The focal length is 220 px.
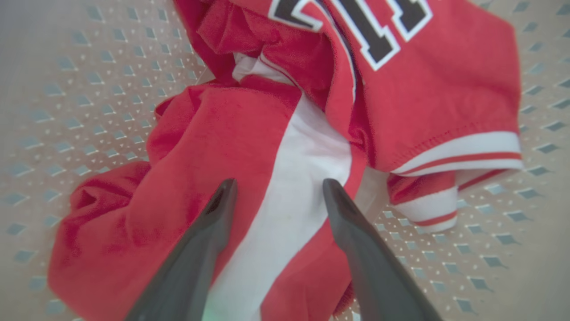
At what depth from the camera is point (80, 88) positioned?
0.099 metres

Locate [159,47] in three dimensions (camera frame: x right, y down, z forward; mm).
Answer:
(-74, -64, 127)

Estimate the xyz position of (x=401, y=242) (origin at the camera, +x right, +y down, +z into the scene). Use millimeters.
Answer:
(81, 60, 148)

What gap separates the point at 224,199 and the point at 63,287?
95 millimetres

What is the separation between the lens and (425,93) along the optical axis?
0.101 metres

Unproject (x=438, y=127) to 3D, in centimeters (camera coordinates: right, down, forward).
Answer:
(7.5, -1.4, 10.5)

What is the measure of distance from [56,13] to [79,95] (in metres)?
0.037

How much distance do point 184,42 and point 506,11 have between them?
0.183 metres

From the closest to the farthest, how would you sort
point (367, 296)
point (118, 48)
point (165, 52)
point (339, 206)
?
point (367, 296), point (339, 206), point (118, 48), point (165, 52)

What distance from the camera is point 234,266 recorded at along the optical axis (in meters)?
0.096

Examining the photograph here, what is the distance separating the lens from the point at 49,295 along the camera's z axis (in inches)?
4.01

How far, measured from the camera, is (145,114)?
14.7cm

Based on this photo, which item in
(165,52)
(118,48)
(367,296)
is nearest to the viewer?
(367,296)

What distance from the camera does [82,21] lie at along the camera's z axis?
0.085 meters

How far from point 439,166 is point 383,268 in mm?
75

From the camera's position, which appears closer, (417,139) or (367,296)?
(367,296)

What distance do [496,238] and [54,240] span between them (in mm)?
229

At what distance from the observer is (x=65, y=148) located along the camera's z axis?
0.105 metres

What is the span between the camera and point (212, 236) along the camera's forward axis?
2.89 inches

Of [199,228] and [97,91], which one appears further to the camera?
[97,91]

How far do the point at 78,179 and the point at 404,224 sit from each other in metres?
0.207

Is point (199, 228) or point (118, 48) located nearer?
point (199, 228)

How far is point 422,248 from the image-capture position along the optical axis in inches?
5.32
